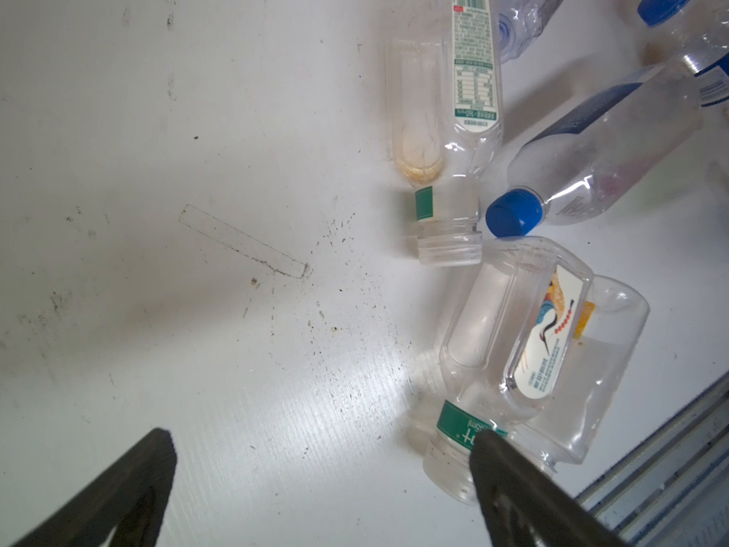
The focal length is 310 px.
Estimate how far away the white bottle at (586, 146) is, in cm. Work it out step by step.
True span ~ 6.4 cm
Edge pixels: (564, 116), (622, 195)
Span in the image = sqrt((622 - 564)**2 + (195 - 116)**2) = 98 px
Depth = focal length * true span / span in the image = 310 * 6.4 / 98 = 20.2 cm
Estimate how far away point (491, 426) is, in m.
0.189
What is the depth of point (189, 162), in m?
0.189
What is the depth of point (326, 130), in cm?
21.2
